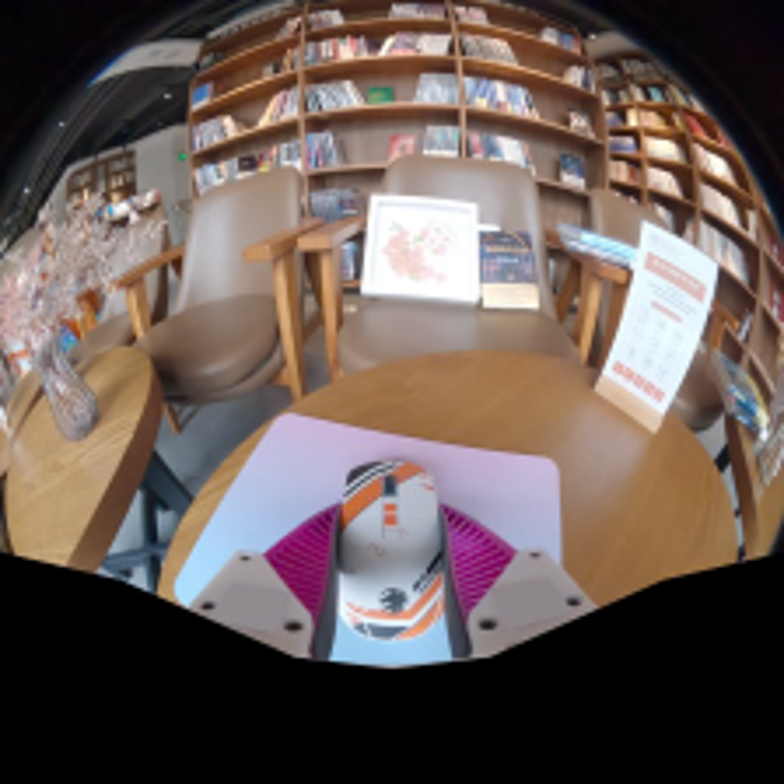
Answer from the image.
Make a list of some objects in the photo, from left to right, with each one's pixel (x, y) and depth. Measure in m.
1. brown leather chair: [236, 323]; 0.679 m
2. framed floral picture: [414, 246]; 0.715 m
3. dark blue book: [491, 145]; 1.128 m
4. brown leather chair: [505, 194]; 0.684 m
5. dark blue book: [509, 264]; 0.687 m
6. dark blue book: [572, 169]; 1.158 m
7. round wooden side table: [638, 509]; 0.188 m

